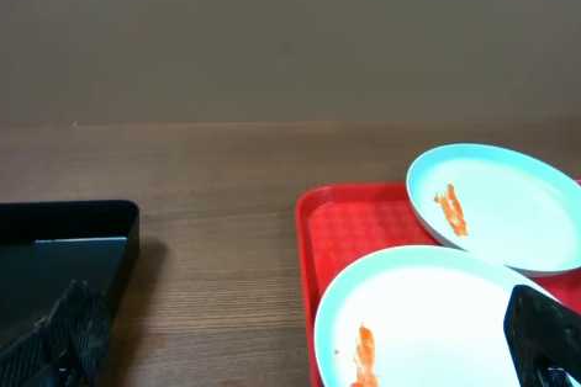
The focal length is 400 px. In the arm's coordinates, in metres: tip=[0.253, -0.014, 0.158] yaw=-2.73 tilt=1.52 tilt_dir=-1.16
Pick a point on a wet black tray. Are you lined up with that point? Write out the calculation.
Wet black tray: pixel (0, 253)
Where the gripper would land, going straight down: below the image
Offset right in the image ≈ -0.261 m
Offset up in the image ≈ 0.196 m
Image right, in the arm's axes = (cos(yaw), sin(yaw)) = (cos(-2.73), sin(-2.73)) = (-0.916, -0.400)
Image up, in the arm's axes = (-sin(yaw), cos(yaw)) = (0.400, -0.916)
Move = offset right * image right + offset up * image up = -0.261 * (-0.916, -0.400) + 0.196 * (0.400, -0.916) = (0.317, -0.075) m
New position = tip + move = (0.253, -0.014) + (0.317, -0.075) = (0.570, -0.089) m
Length of the move = sqrt(0.317^2 + (-0.075)^2) = 0.326 m
Lined up (within 0.02 m)? 0.326 >= 0.02, so no
